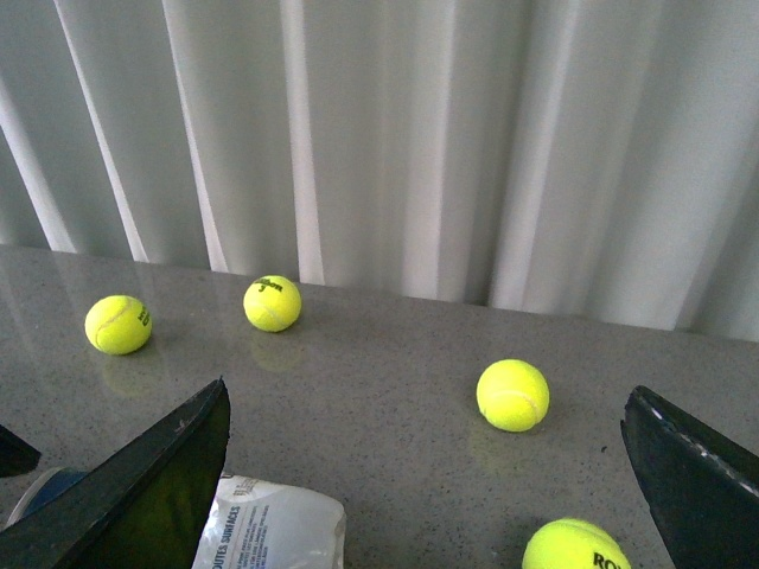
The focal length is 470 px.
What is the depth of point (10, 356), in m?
0.54
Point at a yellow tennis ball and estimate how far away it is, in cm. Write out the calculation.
Position in the image: (512, 390)
Endpoints: (477, 395), (548, 395)
Apparent span = 548 - 477 = 71 px
Actual span ≈ 6.5 cm
Distance = focal length × actual span / apparent span = 470 × 6.5 / 71 = 43.0 cm
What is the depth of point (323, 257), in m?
0.66
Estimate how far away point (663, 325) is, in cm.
62.3
